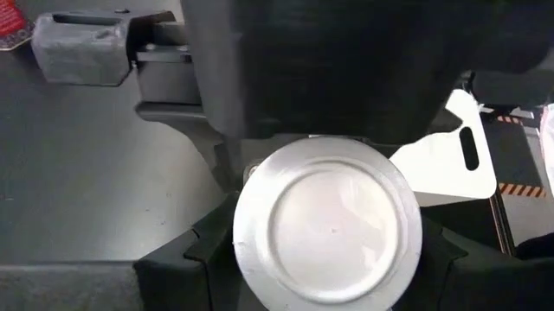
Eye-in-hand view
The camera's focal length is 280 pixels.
Work out how far the spot at 136,235 is from the camera's viewpoint. Answer: About 278 millimeters from the camera.
closer to camera: the spot at 376,87 or the spot at 33,193? Answer: The spot at 376,87 is the nearer one.
Report the point-to-point distance between the spot at 114,226 and the spot at 326,164. Answer: Just about 279 millimeters.
How distant is the spot at 376,87 from the spot at 33,193? Answer: Straight line: 342 millimeters.
